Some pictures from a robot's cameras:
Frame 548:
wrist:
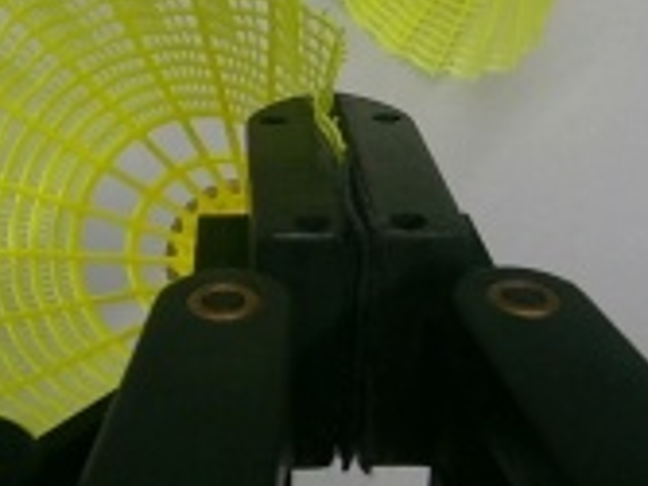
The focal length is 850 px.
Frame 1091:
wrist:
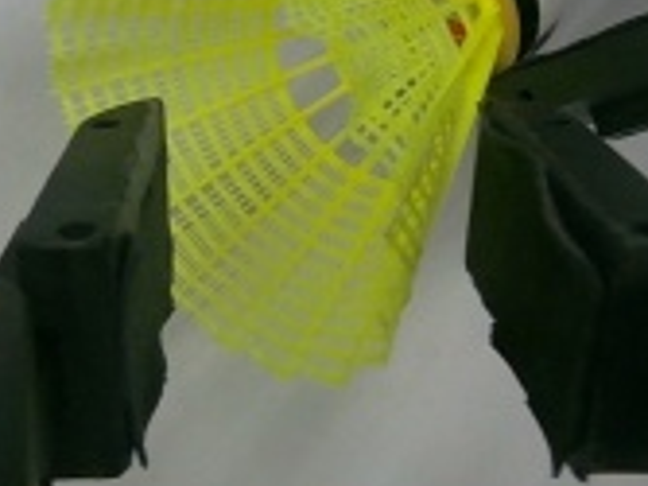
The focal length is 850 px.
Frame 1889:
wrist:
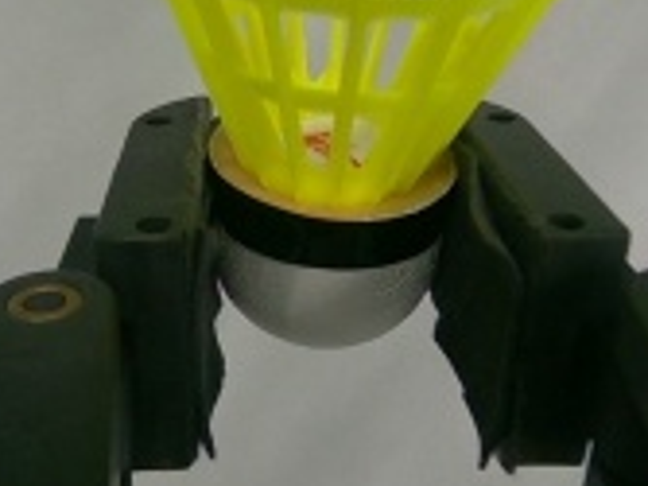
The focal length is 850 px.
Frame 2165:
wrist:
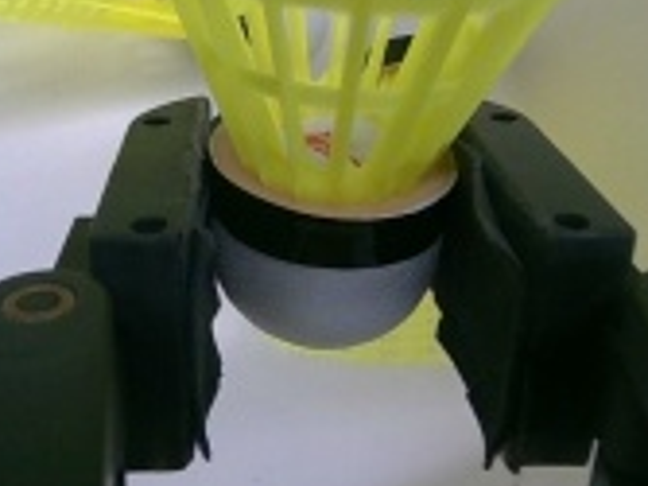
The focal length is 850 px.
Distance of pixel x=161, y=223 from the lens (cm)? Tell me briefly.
Along the camera's viewing axis, pixel x=161, y=223 is 8.3 cm out.
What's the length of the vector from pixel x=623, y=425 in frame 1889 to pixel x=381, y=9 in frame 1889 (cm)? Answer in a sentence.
The direct distance between pixel x=623, y=425 in frame 1889 and pixel x=381, y=9 in frame 1889 works out to 4.5 cm.
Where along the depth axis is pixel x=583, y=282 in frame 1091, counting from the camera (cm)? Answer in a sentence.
From where the picture was taken, pixel x=583, y=282 in frame 1091 is about 7.8 cm away.
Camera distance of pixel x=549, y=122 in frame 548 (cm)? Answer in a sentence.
Measured from the camera, pixel x=549, y=122 in frame 548 is 24.2 cm away.
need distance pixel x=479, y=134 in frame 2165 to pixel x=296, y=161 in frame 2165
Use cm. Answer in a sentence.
Going straight from pixel x=479, y=134 in frame 2165 to pixel x=296, y=161 in frame 2165 covers 2.7 cm.
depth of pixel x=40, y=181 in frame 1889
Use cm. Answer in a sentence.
Pixel x=40, y=181 in frame 1889 appears at a camera distance of 15.7 cm.
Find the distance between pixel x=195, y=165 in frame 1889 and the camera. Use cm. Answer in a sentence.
Pixel x=195, y=165 in frame 1889 lies at roughly 9.5 cm from the camera.
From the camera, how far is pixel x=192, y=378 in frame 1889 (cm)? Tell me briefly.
The scene depth at pixel x=192, y=378 in frame 1889 is 8.4 cm.
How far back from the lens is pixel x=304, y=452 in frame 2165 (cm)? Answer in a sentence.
Pixel x=304, y=452 in frame 2165 lies at roughly 20.1 cm from the camera.
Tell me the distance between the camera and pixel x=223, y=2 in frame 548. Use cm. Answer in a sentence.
Along the camera's viewing axis, pixel x=223, y=2 in frame 548 is 15.9 cm out.
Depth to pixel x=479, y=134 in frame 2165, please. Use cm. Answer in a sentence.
From the lens, pixel x=479, y=134 in frame 2165 is about 10.4 cm away.
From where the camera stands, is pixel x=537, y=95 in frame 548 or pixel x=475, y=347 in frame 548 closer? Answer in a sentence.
Looking at pixel x=537, y=95 in frame 548 and pixel x=475, y=347 in frame 548, the camera sits closer to pixel x=475, y=347 in frame 548.
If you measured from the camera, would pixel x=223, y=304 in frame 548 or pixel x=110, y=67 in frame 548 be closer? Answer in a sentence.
The nearer to the camera, of pixel x=223, y=304 in frame 548 and pixel x=110, y=67 in frame 548, is pixel x=223, y=304 in frame 548.
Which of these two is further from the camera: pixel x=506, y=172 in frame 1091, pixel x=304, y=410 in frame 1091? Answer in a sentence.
From the camera's viewpoint, the farther of pixel x=506, y=172 in frame 1091 and pixel x=304, y=410 in frame 1091 is pixel x=304, y=410 in frame 1091.
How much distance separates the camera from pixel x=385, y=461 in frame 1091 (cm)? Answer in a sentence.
Pixel x=385, y=461 in frame 1091 has a depth from the camera of 16.4 cm.
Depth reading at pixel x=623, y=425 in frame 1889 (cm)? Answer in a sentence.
The z-distance from the camera to pixel x=623, y=425 in frame 1889 is 8.3 cm.
